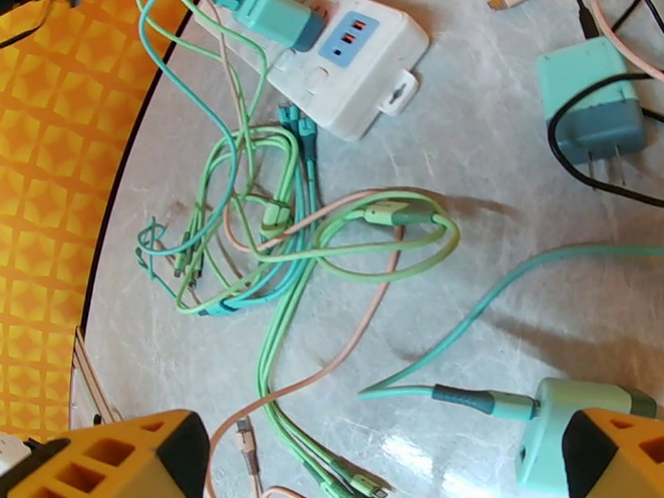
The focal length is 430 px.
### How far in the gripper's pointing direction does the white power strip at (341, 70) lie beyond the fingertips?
6.9 inches

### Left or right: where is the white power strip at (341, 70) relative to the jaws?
left

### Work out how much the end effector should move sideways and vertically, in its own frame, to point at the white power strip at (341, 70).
1.0 inches to the left / 2.1 inches up

